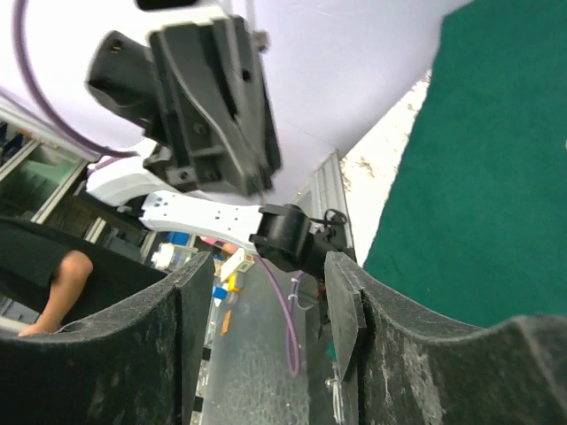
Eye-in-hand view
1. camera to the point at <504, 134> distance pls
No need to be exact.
approximately 16in
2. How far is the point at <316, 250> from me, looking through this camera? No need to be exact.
approximately 21in
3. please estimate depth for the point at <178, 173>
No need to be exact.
approximately 9in
